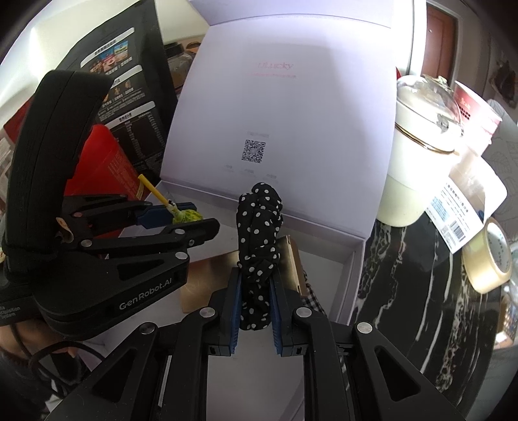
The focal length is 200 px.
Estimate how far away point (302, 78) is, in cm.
13.7
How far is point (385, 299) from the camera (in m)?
0.16
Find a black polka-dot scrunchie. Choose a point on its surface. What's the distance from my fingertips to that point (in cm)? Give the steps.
Where the fingertips would meet: pixel (256, 276), depth ≈ 12.9 cm
Black polka-dot scrunchie: pixel (258, 218), depth ≈ 11.9 cm
Forward = object depth − fingertip depth = 11.9 − 12.9 = -1.0 cm
Right of the fingertips ≈ 0.1 cm
Down from the fingertips ≈ -3.8 cm
Total distance = √(forward² + right² + down²) = √((-1.0)² + 0.1² + (-3.8)²) = 3.9 cm
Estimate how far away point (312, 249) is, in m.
0.19
